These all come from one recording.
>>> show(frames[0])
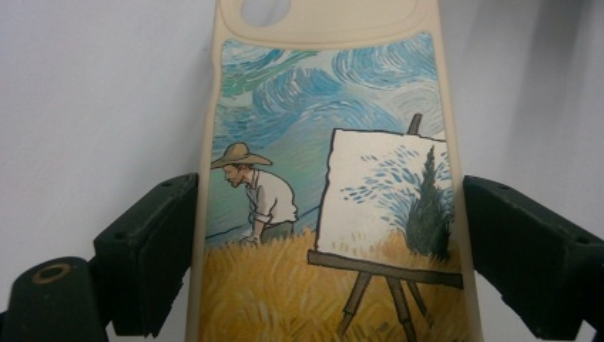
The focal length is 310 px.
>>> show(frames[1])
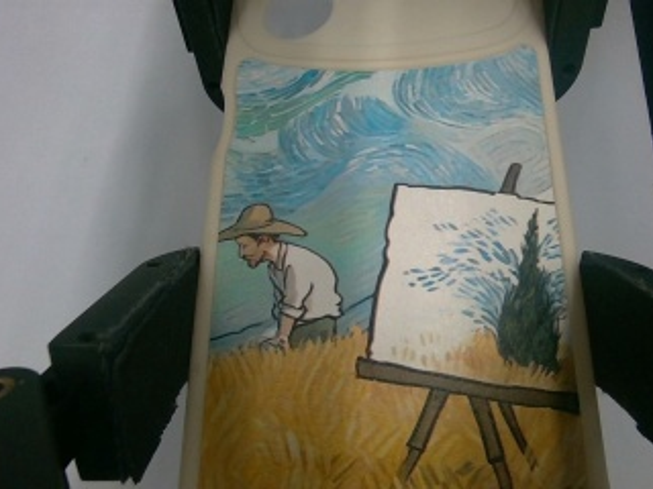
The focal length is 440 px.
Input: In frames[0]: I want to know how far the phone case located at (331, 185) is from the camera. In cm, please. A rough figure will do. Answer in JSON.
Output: {"result_cm": 8}
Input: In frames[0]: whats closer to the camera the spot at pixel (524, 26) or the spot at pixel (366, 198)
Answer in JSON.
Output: {"result": "spot at pixel (366, 198)"}
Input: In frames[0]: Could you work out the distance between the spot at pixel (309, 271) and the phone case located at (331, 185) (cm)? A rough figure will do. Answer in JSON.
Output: {"result_cm": 2}
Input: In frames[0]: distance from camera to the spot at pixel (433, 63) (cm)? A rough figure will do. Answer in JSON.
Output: {"result_cm": 9}
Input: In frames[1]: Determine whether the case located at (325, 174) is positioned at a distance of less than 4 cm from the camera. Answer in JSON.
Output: {"result": false}
